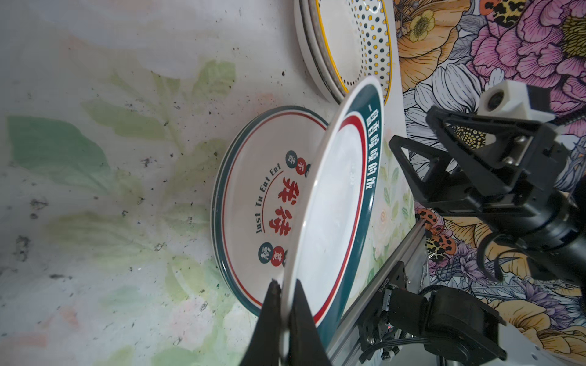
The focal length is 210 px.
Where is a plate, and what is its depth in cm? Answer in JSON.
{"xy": [261, 186], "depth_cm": 20.0}
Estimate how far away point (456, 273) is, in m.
0.58
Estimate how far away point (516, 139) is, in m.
0.17
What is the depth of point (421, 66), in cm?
54.9
